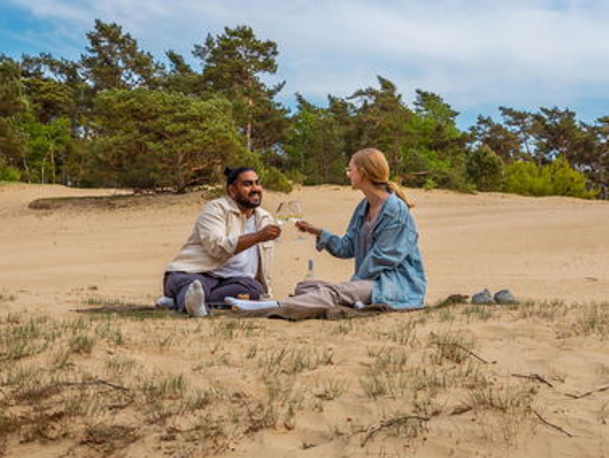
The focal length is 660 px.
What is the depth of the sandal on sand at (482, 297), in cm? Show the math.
Edge pixels: (470, 298), (493, 298)
Physical span ~ 23.0 cm
Span in the image = 493 - 470 = 23 px
Distance from the camera = focal length * physical span / span in the image = 660 * 23.0 / 23 = 660.0 cm
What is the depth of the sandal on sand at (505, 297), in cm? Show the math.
Edge pixels: (492, 298), (516, 298)
Physical span ~ 23.8 cm
Span in the image = 516 - 492 = 24 px
Distance from the camera = focal length * physical span / span in the image = 660 * 23.8 / 24 = 654.5 cm
